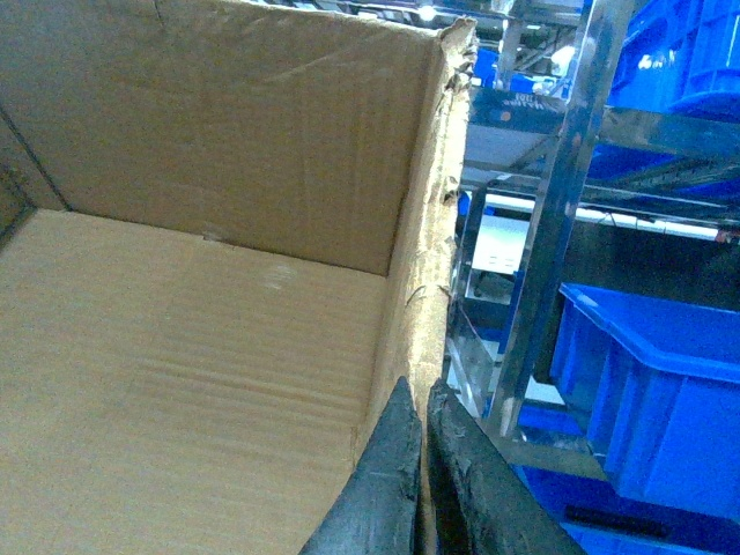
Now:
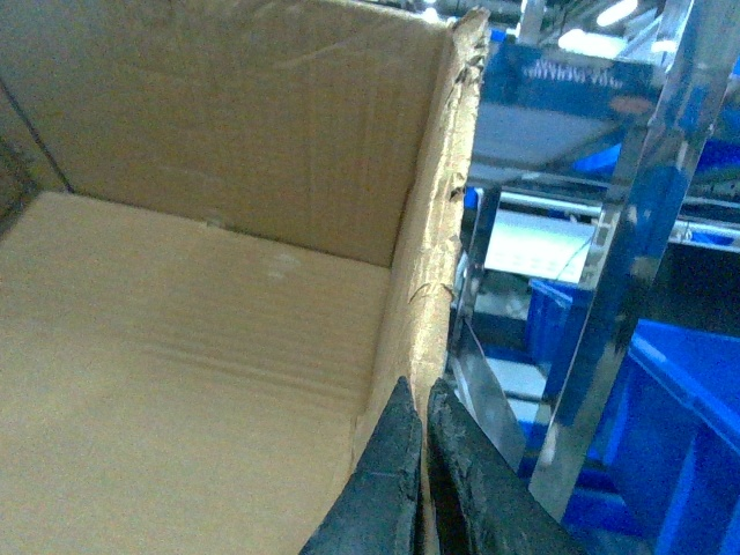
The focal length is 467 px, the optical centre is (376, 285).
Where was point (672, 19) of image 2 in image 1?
[571, 70]
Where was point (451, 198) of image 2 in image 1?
moved
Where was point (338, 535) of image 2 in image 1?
on the gripper
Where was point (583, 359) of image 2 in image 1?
[530, 295]
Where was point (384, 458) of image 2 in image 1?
on the gripper
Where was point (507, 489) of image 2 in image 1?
on the gripper
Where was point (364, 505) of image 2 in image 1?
on the gripper
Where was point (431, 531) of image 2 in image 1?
on the gripper
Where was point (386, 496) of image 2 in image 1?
on the gripper
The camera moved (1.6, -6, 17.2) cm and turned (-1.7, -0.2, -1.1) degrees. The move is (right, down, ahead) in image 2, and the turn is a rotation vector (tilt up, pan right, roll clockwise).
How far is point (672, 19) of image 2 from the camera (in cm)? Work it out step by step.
In image 1: (571, 70)
Lens distortion: small
Without the rotation = (571, 70) rotated by (1.7, 0.2, 1.1) degrees = (580, 57)
Shift in x = 580 − 672 = -92 px
Pixels from centre = 580 − 376 = 204 px
Depth = (focal length × move right − pixels from centre × move ahead) / shift = (467 × 1.6 − 204 × 17.2) / (-92) = (747.2 − 3508.8) / (-92) = -2761.6 / (-92) = 30.0 cm
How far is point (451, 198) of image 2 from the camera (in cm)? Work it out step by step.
In image 1: it moved, so can't triangulate
Depth by eye ≈ 13.9 cm
